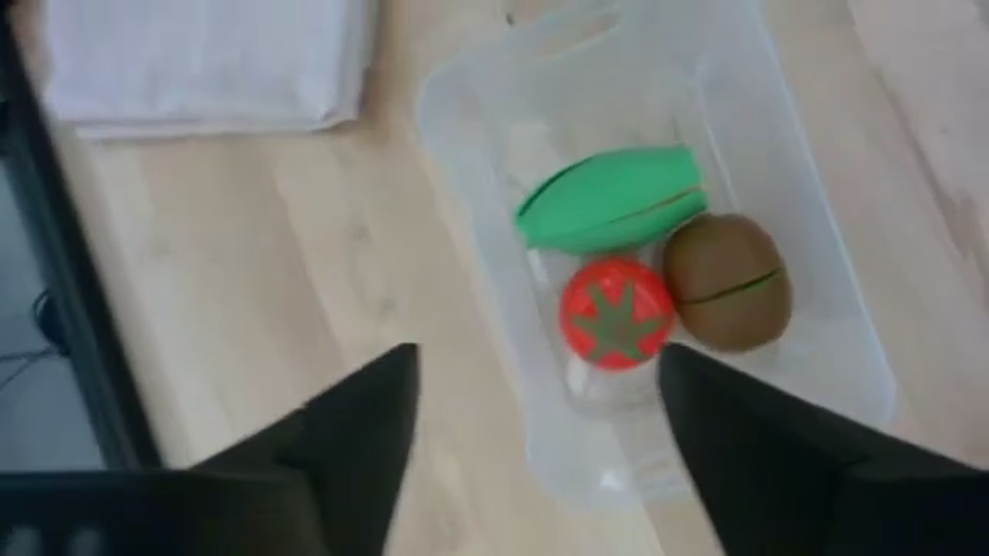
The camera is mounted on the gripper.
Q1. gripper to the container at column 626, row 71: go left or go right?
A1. Easy: right.

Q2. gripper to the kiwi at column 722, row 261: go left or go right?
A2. Easy: right.

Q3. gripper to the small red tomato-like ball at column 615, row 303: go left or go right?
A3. Easy: right.

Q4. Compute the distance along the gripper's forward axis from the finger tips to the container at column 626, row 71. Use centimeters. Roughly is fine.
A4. Close to 19 centimeters.

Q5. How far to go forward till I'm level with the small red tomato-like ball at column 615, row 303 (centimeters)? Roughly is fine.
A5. 11 centimeters ahead.

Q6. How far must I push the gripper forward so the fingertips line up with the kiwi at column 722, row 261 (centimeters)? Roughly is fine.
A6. 11 centimeters or so.

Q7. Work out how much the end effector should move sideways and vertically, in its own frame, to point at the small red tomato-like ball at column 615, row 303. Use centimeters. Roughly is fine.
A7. It's 4 centimeters to the right and 3 centimeters down in the gripper's frame.

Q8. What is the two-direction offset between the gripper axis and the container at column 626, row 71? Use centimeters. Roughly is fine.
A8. To center the container at column 626, row 71 on the tool axis, the gripper moves 6 centimeters to the right and 7 centimeters up.

